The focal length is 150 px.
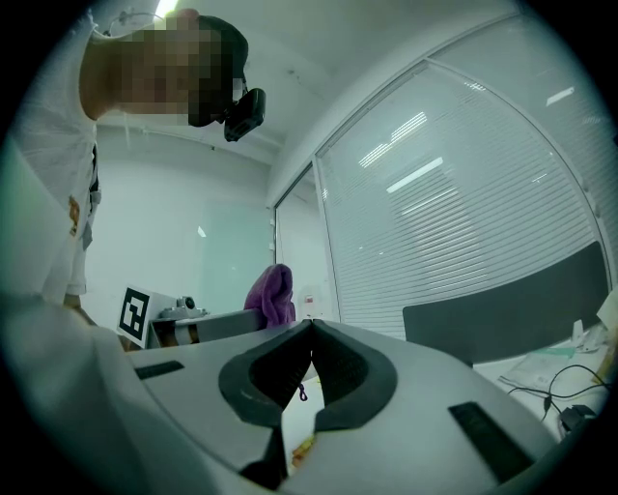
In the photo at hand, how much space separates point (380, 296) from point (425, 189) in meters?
0.525

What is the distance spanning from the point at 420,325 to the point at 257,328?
1.882ft

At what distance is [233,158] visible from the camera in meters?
1.934

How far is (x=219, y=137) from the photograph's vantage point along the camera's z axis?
174.3 centimetres

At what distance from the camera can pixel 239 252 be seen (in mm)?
1545

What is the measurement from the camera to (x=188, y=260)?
1.231m

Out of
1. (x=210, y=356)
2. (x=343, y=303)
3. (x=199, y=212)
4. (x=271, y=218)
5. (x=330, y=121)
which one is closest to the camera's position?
(x=210, y=356)

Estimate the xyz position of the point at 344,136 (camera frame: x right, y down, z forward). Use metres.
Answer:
(0.276, -0.895, 1.014)

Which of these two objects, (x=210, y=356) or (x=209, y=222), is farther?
(x=209, y=222)

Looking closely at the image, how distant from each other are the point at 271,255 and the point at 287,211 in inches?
23.41

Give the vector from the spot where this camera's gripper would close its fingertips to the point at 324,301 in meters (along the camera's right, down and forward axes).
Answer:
(0.178, 0.592, 1.551)

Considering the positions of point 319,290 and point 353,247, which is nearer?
point 353,247

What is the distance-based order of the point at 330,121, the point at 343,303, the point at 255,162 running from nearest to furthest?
the point at 343,303 → the point at 330,121 → the point at 255,162

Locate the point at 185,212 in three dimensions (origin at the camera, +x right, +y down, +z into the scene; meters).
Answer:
(-1.414, -0.389, 1.342)

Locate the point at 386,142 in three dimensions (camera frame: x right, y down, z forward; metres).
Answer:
(0.452, -0.616, 0.701)

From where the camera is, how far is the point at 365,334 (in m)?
0.079

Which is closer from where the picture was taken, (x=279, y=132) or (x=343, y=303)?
(x=343, y=303)

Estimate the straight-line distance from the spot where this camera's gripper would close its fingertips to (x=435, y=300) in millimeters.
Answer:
602

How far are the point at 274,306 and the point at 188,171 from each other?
2320 millimetres

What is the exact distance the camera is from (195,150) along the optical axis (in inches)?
63.41

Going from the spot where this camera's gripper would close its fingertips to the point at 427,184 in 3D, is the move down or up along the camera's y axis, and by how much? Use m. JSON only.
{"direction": "up", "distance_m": 0.330}

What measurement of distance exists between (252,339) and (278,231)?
1.861 m

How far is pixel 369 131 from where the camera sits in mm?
813

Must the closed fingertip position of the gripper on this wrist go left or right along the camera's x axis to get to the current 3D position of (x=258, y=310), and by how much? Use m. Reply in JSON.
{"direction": "left", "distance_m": 0.051}

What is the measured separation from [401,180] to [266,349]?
825mm

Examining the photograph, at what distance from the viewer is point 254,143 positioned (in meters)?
2.012

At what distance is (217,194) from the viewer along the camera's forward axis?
1.619 metres
